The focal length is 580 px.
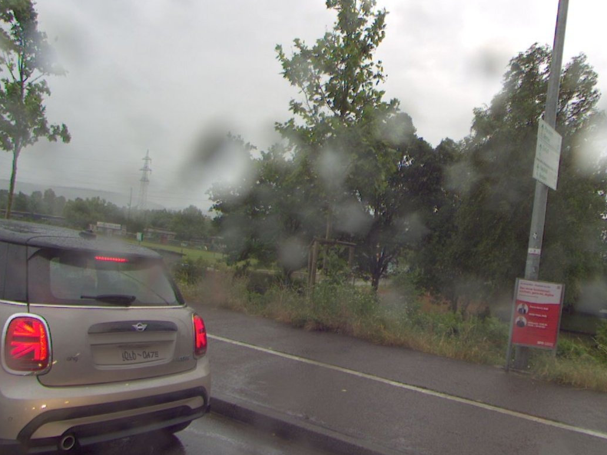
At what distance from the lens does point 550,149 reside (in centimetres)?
763

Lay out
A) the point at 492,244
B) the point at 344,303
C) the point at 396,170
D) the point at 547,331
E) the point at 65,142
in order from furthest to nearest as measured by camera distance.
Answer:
the point at 492,244, the point at 65,142, the point at 396,170, the point at 344,303, the point at 547,331

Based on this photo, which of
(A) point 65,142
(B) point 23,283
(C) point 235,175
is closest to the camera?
(B) point 23,283

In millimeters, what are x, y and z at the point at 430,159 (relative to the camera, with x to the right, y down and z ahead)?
(8540, -4411, 38573)

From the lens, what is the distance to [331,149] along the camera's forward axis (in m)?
11.4

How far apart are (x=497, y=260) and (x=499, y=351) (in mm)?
23086

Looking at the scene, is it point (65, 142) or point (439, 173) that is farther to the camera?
point (439, 173)

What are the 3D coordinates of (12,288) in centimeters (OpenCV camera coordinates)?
(-158, 32, 333)

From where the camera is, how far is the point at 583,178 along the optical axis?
1265 inches

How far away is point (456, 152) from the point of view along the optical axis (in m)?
39.0

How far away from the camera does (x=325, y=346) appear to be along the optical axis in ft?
27.2

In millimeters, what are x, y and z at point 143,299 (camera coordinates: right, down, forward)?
(-1042, 461, 3944)

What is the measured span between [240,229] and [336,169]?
105 ft

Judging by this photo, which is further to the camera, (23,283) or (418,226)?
(418,226)

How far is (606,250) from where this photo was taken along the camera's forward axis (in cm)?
4802

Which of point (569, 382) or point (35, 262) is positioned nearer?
point (35, 262)

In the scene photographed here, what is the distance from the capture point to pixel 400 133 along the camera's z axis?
10456 mm

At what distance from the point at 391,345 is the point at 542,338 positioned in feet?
7.35

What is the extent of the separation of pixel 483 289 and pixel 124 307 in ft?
104

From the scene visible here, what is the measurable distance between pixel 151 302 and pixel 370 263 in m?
39.2

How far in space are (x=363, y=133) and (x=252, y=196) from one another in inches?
1259

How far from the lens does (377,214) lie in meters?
42.1

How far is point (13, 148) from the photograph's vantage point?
739 inches
